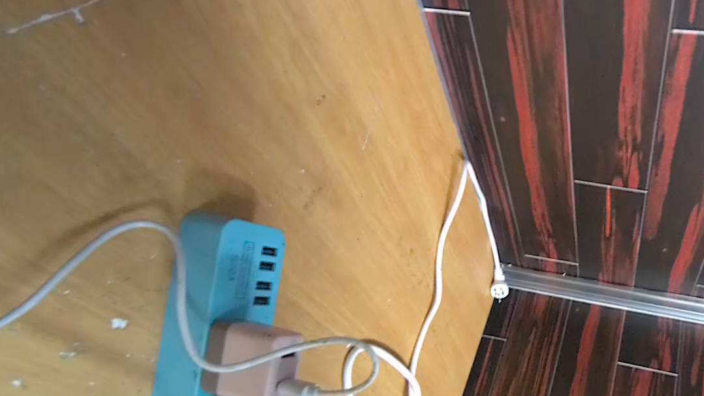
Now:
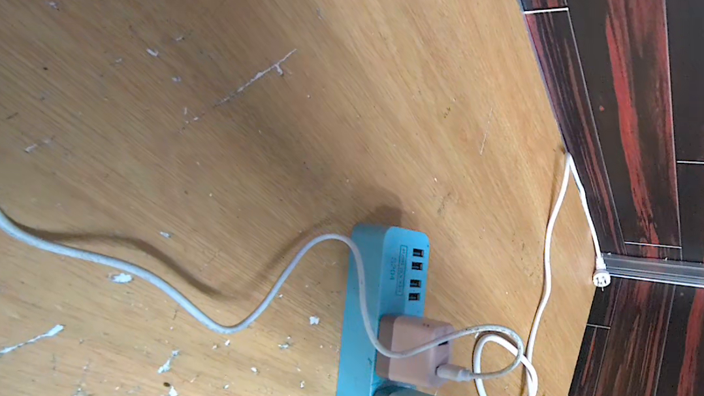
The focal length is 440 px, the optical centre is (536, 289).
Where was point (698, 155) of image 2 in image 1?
[593, 177]
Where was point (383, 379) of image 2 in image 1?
[210, 395]
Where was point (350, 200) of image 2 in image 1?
[181, 183]
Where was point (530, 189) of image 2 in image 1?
[422, 192]
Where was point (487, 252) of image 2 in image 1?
[367, 255]
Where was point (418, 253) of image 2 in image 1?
[270, 252]
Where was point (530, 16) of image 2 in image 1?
[429, 14]
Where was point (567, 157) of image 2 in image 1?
[466, 164]
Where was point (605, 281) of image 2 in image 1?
[502, 292]
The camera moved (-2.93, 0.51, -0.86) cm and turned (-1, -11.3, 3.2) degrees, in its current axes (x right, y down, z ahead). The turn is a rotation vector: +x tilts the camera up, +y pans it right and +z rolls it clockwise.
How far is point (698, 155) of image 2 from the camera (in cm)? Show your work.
Same point in image 1: (593, 177)
Lens distortion: small, but non-square pixels can throw off triangulation
Estimated depth ≈ 63.2 cm
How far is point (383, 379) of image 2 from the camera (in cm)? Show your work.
Same point in image 1: (210, 395)
Lens distortion: small
Corrected for the turn = (210, 395) rotated by (1, 11.3, -3.2) degrees = (335, 389)
Parallax in x = 335 − 383 = -48 px
Pixels from centre = 335 − 536 = -201 px
Depth = (focal length × move right − pixels from centre × move ahead) ÷ parallax = (440 × (-2.93) − (-201) × (-0.86)) ÷ (-48) = (-1289.2 − 172.86) ÷ (-48) = -1462.06 ÷ (-48) = 30.5 cm
